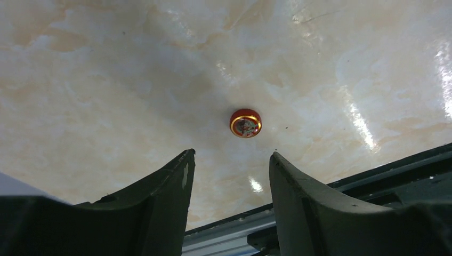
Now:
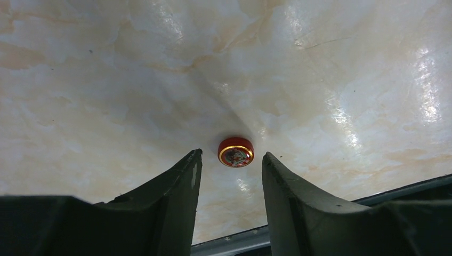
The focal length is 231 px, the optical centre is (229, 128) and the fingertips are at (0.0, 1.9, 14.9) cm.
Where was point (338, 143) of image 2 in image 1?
[338, 112]
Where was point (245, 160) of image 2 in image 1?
[254, 130]
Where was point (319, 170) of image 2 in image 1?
[323, 141]
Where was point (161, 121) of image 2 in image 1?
[180, 96]
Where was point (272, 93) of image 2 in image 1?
[275, 66]
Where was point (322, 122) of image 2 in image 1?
[321, 92]
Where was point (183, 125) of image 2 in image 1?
[198, 98]
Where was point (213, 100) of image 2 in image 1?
[224, 73]
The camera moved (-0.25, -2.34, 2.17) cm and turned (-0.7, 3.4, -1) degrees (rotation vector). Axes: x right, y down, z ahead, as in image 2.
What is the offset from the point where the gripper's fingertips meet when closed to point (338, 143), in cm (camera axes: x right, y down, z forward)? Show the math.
Same point in image 1: (338, 112)
Lens distortion: small
Without the rotation = (338, 112) rotated by (0.7, -3.4, 1) degrees = (322, 111)
Disparity in y = 111 - 143 = -32 px
Pixels from centre = 111 - 128 = -17 px
Depth = (focal length * move down - pixels from centre * move ahead) / disparity = (231 * (-2.34) - (-17) * 2.17) / (-32) = (-540.54 - (-36.89)) / (-32) = -503.65 / (-32) = 15.7 cm
Right of the camera = (x - centre x) * depth / focal length = (338 - 229) * 15.7 / 231 = 7.4 cm
Down from the camera = (y - centre y) * depth / focal length = (143 - 128) * 15.7 / 231 = 1.0 cm
Offset = (right, down, depth) - fingertips = (7.4, 1.0, 15.7) - (0.0, 1.9, 14.9) = (7.4, -0.9, 0.8) cm
Is that point where the fingertips would close? no
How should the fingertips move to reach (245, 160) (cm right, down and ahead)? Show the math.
Same point in image 1: (254, 130)
Lens distortion: small
Without the rotation = (254, 130) rotated by (0.7, -3.4, 1) degrees = (240, 127)
Disparity in y = 127 - 160 = -33 px
Pixels from centre = 127 - 128 = -1 px
Depth = (focal length * move down - pixels from centre * move ahead) / disparity = (231 * (-2.34) - (-1) * 2.17) / (-33) = (-540.54 - (-2.17)) / (-33) = -538.37 / (-33) = 16.3 cm
Right of the camera = (x - centre x) * depth / focal length = (245 - 229) * 16.3 / 231 = 1.1 cm
Down from the camera = (y - centre y) * depth / focal length = (160 - 128) * 16.3 / 231 = 2.3 cm
Offset = (right, down, depth) - fingertips = (1.1, 2.3, 16.3) - (0.0, 1.9, 14.9) = (1.1, 0.4, 1.4) cm
Is that point where the fingertips would close? maybe
